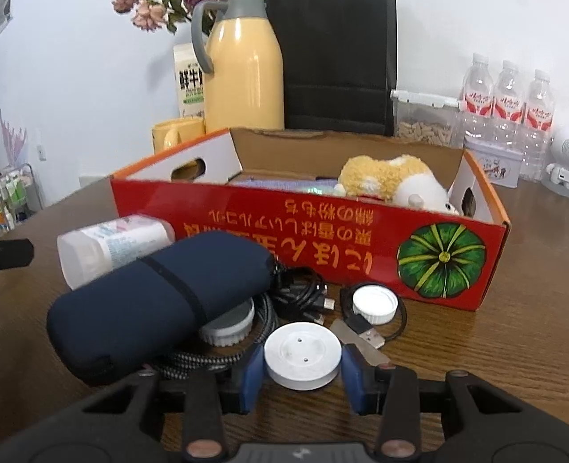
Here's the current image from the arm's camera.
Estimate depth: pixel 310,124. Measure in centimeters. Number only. 61.2
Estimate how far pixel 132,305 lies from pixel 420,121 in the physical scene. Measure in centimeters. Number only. 51.5
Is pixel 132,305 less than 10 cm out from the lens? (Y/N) N
